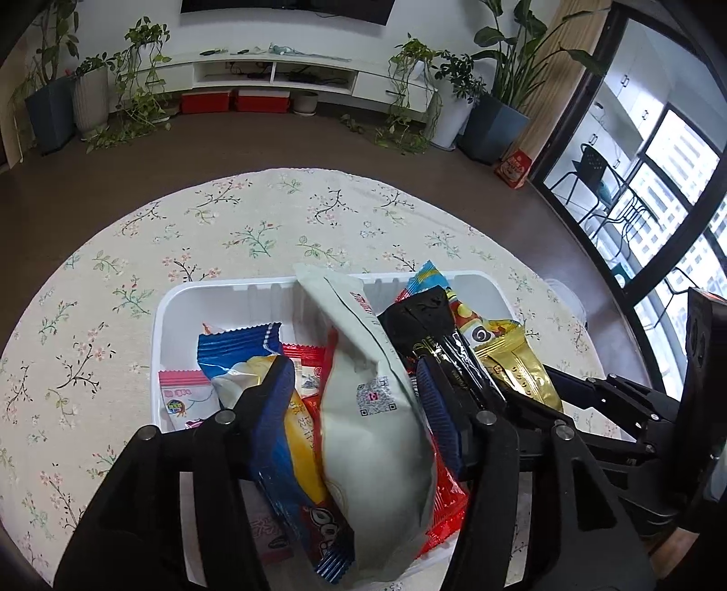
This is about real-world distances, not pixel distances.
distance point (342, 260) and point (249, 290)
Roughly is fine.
10 centimetres
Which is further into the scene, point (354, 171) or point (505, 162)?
point (505, 162)
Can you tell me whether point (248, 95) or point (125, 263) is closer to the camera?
point (125, 263)
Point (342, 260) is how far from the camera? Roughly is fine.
24 centimetres
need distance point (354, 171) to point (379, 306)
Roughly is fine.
118 centimetres
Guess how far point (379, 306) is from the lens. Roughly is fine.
21 centimetres
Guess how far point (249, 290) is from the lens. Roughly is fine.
17 centimetres
